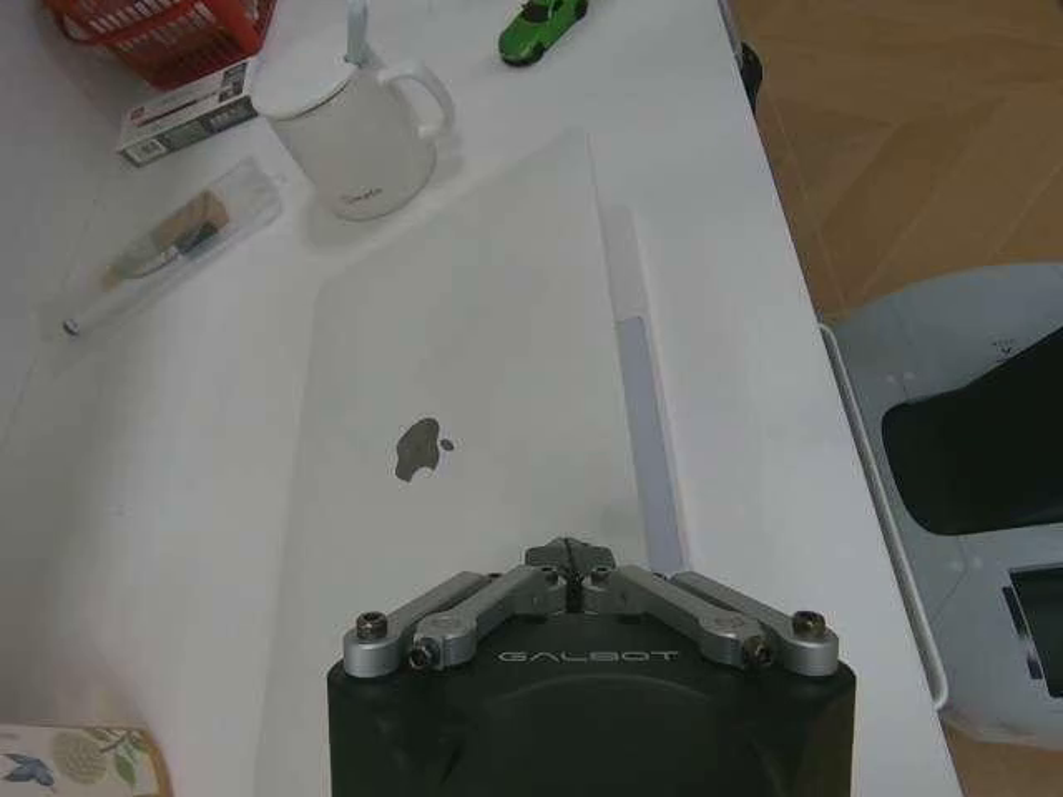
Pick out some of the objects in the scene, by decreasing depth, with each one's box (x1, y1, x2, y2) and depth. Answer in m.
1. small white box: [116, 58, 257, 166], 0.593 m
2. white mug: [267, 61, 455, 219], 0.424 m
3. silver laptop: [256, 133, 646, 797], 0.361 m

